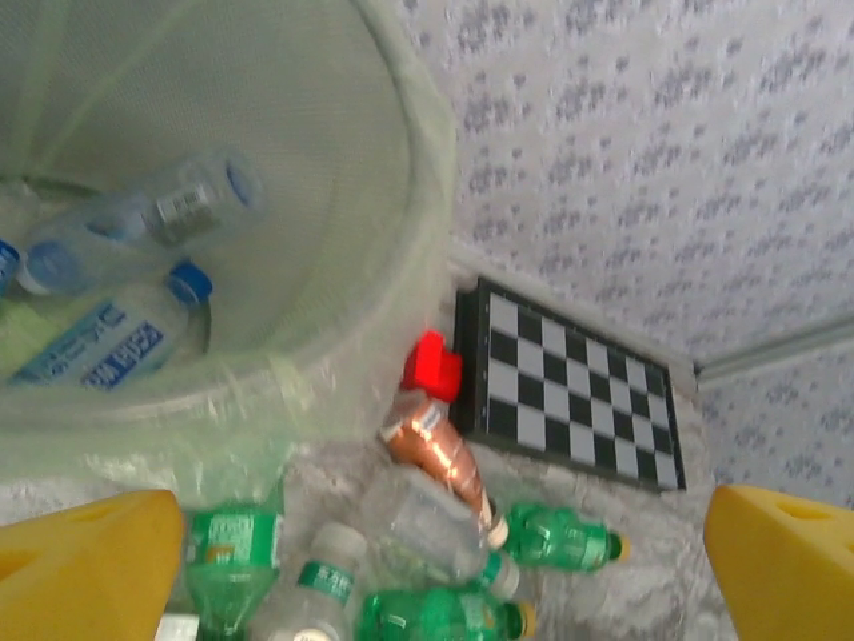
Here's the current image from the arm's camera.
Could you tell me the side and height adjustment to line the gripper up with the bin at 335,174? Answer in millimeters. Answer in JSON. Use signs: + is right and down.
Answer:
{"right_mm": -56, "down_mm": -22}
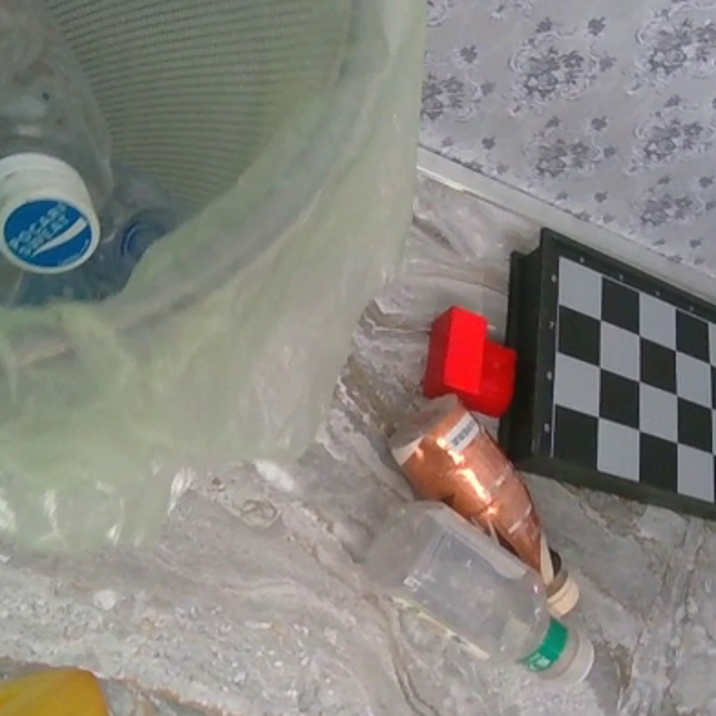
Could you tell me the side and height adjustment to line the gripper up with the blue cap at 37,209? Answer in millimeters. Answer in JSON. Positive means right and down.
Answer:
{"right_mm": -125, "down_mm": -43}
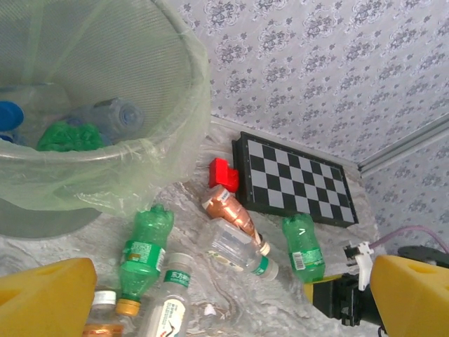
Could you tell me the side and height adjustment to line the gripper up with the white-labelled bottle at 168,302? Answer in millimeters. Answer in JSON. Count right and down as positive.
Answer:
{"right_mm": -86, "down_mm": 258}
